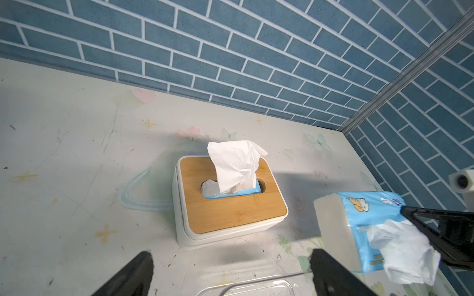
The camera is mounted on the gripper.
Input: If the bamboo lid @ (231, 205) and the pack @ (359, 212) were both pushed leftward across the camera's view, which of the pack @ (359, 212) or the bamboo lid @ (231, 205) would be in the lead?
Output: The bamboo lid.
Input: Which way, left or right, should the view swing so the shot moves off the bamboo lid @ (231, 205) and onto the pack @ (359, 212)?
Output: Right.
